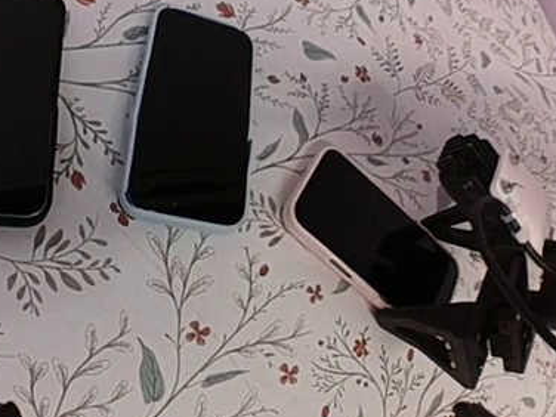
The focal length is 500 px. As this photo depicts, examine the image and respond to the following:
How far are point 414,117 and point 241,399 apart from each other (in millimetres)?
279

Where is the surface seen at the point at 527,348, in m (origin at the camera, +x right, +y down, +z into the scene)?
(0.156, 0.087, 0.281)

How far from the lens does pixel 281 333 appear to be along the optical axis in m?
0.297

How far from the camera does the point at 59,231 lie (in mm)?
248

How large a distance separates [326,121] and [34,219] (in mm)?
219

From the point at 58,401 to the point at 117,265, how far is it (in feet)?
0.260

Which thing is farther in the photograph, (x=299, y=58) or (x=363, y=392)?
(x=299, y=58)

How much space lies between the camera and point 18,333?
0.222m

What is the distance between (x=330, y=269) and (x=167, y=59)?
0.170 meters

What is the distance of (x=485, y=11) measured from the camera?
1.901ft

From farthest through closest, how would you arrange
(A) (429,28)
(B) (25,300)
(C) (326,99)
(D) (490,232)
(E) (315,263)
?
(A) (429,28) → (C) (326,99) → (E) (315,263) → (D) (490,232) → (B) (25,300)

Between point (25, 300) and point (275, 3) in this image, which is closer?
point (25, 300)

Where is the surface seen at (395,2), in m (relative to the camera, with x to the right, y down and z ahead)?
(0.122, -0.206, 0.472)

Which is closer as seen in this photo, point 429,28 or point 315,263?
point 315,263

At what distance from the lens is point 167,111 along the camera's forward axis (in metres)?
0.288

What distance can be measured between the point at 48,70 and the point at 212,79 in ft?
0.340

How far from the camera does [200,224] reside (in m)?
0.279

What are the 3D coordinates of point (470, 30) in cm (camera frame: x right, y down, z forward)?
(22.9, -20.5, 53.8)

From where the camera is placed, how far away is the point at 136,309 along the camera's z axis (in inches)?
10.14

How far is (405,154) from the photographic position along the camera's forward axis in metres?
0.403

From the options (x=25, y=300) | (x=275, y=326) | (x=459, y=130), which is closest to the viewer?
(x=25, y=300)

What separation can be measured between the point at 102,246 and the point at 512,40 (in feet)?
1.896

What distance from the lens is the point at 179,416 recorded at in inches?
9.89
